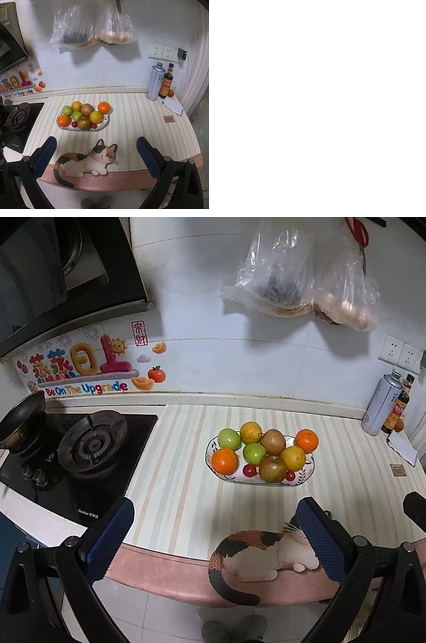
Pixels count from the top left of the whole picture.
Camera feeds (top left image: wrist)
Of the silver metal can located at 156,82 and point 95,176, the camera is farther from the silver metal can located at 156,82.
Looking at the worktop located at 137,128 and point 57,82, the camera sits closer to the worktop located at 137,128.
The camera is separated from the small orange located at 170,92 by 22.9 inches.
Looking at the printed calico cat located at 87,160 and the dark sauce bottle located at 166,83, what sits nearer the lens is the printed calico cat.
